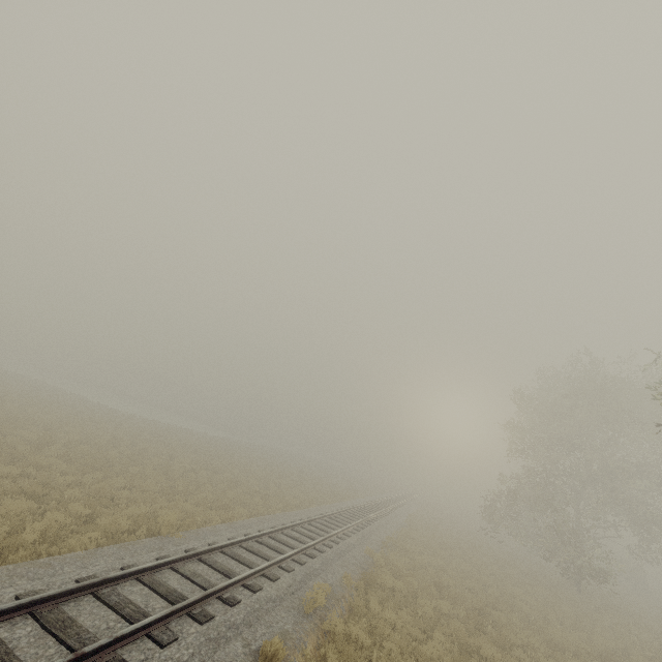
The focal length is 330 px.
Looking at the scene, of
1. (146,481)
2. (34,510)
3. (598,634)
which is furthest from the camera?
(598,634)

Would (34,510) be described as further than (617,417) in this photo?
No

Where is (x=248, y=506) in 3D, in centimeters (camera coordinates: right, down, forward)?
(-451, 963, 1817)

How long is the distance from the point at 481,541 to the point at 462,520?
13202 mm

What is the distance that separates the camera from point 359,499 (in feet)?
113

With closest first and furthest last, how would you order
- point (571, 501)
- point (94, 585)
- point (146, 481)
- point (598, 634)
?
point (94, 585)
point (146, 481)
point (598, 634)
point (571, 501)

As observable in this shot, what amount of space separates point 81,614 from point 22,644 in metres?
1.04

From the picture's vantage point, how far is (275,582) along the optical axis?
953 cm

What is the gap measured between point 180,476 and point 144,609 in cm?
1425

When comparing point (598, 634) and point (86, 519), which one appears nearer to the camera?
point (86, 519)

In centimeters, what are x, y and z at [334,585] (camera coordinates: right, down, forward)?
(12, 854, 1109)

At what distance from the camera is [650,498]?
78.5ft

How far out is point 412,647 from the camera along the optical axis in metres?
9.00

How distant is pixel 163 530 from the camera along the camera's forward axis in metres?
10.6

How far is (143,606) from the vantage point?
21.9ft

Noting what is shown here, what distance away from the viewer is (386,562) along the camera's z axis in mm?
15781

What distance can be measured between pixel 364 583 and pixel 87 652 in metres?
10.6

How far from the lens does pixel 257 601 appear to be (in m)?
8.28

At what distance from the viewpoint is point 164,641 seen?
5.86 m

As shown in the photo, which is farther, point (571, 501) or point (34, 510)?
point (571, 501)
